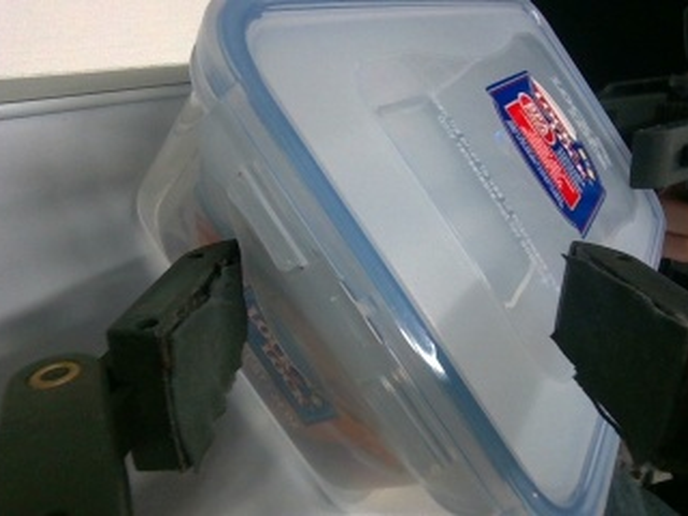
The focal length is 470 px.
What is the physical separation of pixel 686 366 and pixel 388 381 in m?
0.045

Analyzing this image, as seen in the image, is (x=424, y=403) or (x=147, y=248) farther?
(x=147, y=248)

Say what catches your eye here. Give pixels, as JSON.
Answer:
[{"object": "clear lidded container", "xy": [409, 248]}]

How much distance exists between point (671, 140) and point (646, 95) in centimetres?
9.0

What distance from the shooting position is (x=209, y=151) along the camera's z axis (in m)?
0.084

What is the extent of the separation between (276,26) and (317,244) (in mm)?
52

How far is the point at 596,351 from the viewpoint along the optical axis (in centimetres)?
8.1

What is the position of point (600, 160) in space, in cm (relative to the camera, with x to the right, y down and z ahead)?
(10.3, -3.9, 18.2)

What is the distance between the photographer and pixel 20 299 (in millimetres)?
105

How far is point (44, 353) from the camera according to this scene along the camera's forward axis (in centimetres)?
10.4

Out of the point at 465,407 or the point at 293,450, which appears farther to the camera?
the point at 293,450

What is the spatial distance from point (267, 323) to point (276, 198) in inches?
0.99

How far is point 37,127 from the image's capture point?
0.122 m

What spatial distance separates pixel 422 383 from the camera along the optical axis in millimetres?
80

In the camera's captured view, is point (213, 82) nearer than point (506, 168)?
Yes

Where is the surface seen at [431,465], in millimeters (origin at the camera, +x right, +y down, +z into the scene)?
(16, 39, 87)

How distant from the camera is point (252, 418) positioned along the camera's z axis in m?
0.126

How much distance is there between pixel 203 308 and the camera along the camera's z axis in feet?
0.240
